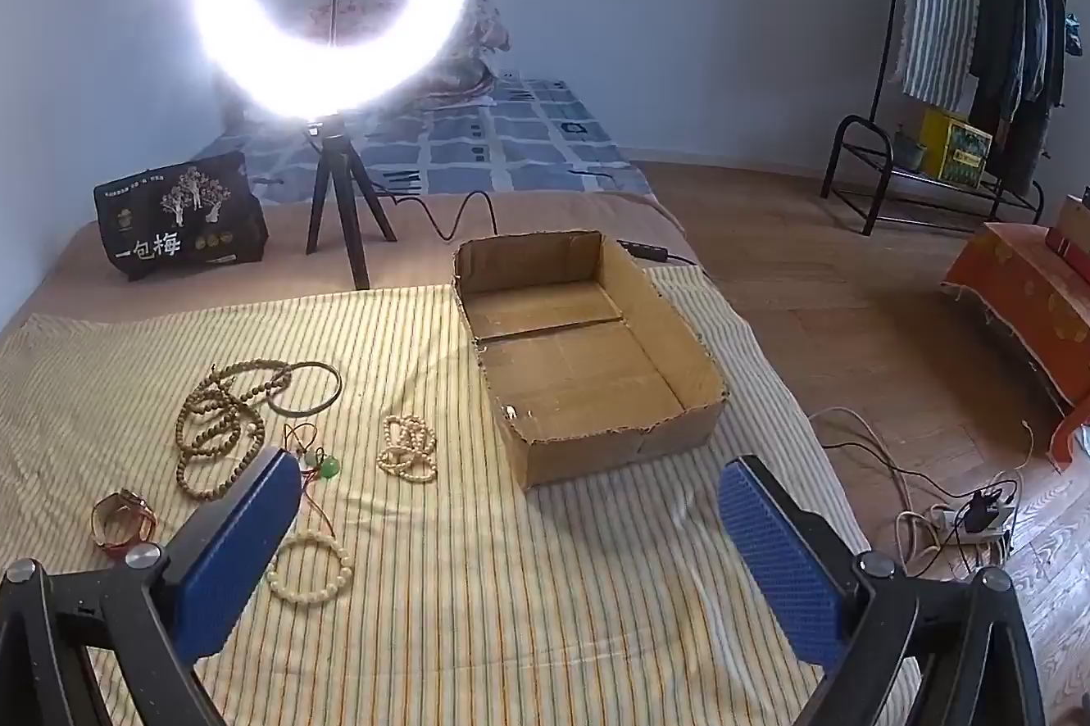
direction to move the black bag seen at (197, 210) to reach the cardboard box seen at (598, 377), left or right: right
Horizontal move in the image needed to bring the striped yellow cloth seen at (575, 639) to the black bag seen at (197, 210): left.
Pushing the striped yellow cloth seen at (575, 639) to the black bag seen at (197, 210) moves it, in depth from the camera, farther
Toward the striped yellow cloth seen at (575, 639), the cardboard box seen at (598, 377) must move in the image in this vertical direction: down.
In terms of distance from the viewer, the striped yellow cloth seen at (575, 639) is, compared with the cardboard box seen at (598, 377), closer.
